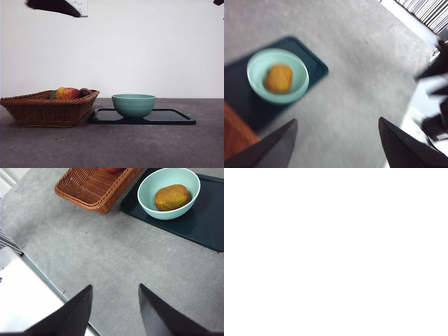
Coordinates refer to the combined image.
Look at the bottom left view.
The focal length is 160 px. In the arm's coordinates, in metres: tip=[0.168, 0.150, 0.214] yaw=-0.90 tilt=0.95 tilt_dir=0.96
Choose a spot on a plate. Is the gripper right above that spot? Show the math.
Plate: pixel (206, 220)
Going straight down, the gripper lands at: (155, 319)
Gap right in the picture ≈ 0.126 m
Gap up in the picture ≈ 0.181 m
Picture right, in the arm's axes = (cos(yaw), sin(yaw)) = (cos(-0.90), sin(-0.90)) = (0.622, -0.783)
Picture up, in the arm's axes = (-sin(yaw), cos(yaw)) = (0.783, 0.622)
Move = gap right × picture right + gap up × picture up = 0.126 × (0.622, -0.783) + 0.181 × (0.783, 0.622) = (0.220, 0.014) m
Target = tip + move = (0.168, 0.150) + (0.220, 0.014) = (0.388, 0.164) m
Length of the move = √(0.220² + 0.014²) = 0.220 m
Lined up (within 0.02 m)? 0.220 ≥ 0.02, so no
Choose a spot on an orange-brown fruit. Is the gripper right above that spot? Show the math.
Orange-brown fruit: pixel (172, 197)
Going straight down, the gripper lands at: (155, 319)
Gap right in the picture ≈ 0.069 m
Gap up in the picture ≈ 0.219 m
Picture right, in the arm's axes = (cos(yaw), sin(yaw)) = (cos(-0.90), sin(-0.90)) = (0.622, -0.783)
Picture up, in the arm's axes = (-sin(yaw), cos(yaw)) = (0.783, 0.622)
Move = gap right × picture right + gap up × picture up = 0.069 × (0.622, -0.783) + 0.219 × (0.783, 0.622) = (0.214, 0.082) m
Target = tip + move = (0.168, 0.150) + (0.214, 0.082) = (0.382, 0.232) m
Length of the move = √(0.214² + 0.082²) = 0.229 m
Lined up (within 0.02 m)? 0.229 ≥ 0.02, so no
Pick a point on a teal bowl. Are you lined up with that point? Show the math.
Teal bowl: pixel (147, 189)
Going straight down, the gripper lands at: (155, 319)
Gap right in the picture ≈ 0.023 m, ignoring height (the point only appears left of the landing spot because of the viewpoint)
Gap up in the picture ≈ 0.267 m
Picture right, in the arm's axes = (cos(yaw), sin(yaw)) = (cos(-0.90), sin(-0.90)) = (0.622, -0.783)
Picture up, in the arm's axes = (-sin(yaw), cos(yaw)) = (0.783, 0.622)
Move = gap right × picture right + gap up × picture up = 0.023 × (0.622, -0.783) + 0.267 × (0.783, 0.622) = (0.223, 0.148) m
Target = tip + move = (0.168, 0.150) + (0.223, 0.148) = (0.391, 0.298) m
Length of the move = √(0.223² + 0.148²) = 0.268 m
Lined up (within 0.02 m)? 0.268 ≥ 0.02, so no
